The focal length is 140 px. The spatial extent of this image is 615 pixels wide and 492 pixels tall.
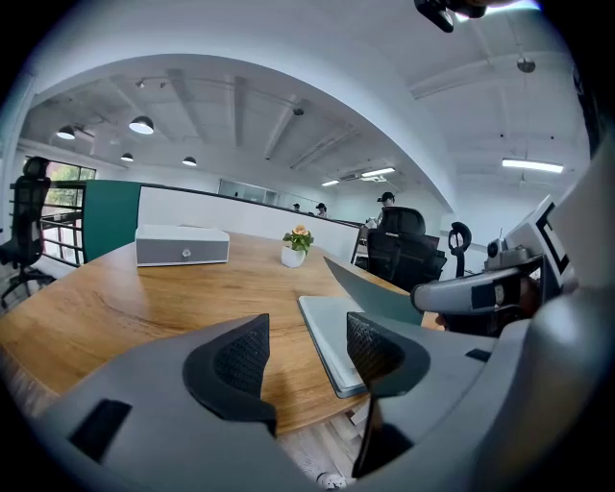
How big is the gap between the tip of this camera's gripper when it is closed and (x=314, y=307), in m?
0.195

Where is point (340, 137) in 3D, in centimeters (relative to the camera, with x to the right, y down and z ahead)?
(90.4, -284.6, 329.6)

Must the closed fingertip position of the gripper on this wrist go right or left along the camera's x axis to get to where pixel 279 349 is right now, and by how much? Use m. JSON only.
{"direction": "left", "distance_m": 0.046}

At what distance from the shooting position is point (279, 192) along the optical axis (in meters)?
5.593

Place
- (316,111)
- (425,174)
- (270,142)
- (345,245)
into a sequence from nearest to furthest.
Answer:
(345,245)
(425,174)
(316,111)
(270,142)

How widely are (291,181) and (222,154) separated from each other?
2.876 meters

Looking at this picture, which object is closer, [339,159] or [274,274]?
[274,274]

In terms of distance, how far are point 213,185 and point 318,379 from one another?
19.790ft

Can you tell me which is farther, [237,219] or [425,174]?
[425,174]

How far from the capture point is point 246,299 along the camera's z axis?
0.269 metres

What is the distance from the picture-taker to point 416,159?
1675 millimetres

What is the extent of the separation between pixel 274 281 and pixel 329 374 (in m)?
0.271

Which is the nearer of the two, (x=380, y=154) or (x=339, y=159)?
(x=380, y=154)

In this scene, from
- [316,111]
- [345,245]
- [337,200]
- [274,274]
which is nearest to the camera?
[274,274]

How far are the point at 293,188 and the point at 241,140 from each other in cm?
271.8

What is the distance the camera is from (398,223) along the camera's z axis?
2.781 ft

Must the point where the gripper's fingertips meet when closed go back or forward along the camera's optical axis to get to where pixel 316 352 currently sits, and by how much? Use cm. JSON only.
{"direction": "forward", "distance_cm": 7.1}

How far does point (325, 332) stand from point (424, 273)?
881 millimetres

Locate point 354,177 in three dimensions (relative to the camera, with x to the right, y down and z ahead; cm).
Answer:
(165.8, -236.6, 467.1)

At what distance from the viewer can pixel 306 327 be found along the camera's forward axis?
23.2 centimetres

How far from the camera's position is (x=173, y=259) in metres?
0.285

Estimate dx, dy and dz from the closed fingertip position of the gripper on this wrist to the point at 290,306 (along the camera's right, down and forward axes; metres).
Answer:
(-0.041, 0.074, 0.177)

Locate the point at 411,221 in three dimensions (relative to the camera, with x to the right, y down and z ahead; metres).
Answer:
(0.658, -0.147, 0.789)

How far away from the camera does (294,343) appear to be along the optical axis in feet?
0.623

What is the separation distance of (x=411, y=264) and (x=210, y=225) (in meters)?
1.332

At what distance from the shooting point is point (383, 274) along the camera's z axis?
994 millimetres

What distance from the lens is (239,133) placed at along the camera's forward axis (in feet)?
12.621
